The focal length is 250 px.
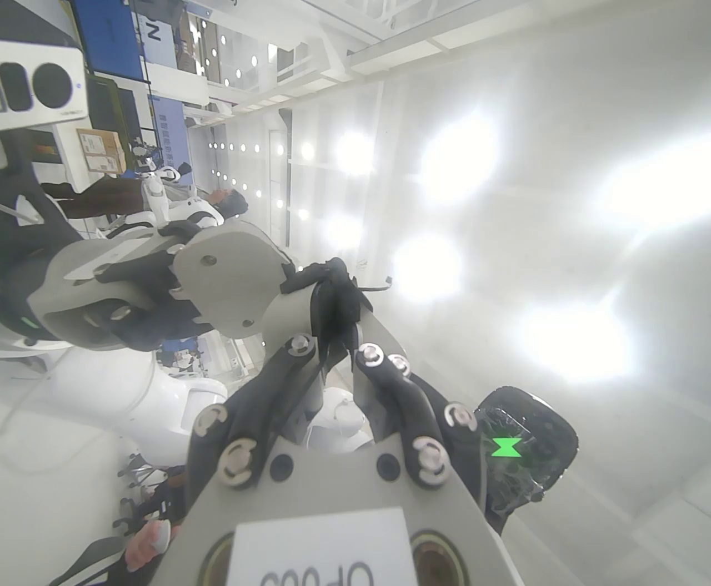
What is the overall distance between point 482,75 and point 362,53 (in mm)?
2173

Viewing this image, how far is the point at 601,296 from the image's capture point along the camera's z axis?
3.172 meters

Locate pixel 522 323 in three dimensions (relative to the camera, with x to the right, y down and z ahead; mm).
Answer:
(2766, 502, 3790)

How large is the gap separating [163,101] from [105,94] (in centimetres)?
418.5

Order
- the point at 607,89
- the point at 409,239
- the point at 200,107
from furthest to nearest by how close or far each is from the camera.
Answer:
the point at 200,107 → the point at 409,239 → the point at 607,89

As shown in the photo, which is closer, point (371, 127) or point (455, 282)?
point (455, 282)

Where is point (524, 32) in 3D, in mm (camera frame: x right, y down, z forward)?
(2360, -3340, 3193)

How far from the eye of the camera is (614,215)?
117.12 inches

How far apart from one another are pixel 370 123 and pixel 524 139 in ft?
8.539

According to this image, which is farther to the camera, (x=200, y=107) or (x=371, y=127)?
(x=200, y=107)

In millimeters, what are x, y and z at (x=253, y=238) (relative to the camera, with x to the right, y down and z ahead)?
(-37, -22, 104)

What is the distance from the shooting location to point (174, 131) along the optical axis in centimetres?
546.3

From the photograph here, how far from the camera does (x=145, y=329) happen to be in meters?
0.111

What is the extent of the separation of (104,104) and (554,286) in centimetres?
538.5

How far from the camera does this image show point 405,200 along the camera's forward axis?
178.72 inches

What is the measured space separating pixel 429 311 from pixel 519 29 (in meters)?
4.126

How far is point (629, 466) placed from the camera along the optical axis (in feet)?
10.161

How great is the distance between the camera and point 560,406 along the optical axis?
360.0cm

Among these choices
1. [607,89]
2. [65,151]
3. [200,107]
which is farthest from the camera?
[200,107]

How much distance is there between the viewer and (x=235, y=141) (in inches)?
269.31

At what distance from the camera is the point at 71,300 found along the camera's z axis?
0.355 ft

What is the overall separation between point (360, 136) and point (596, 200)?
3.846 meters

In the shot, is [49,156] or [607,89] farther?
[607,89]
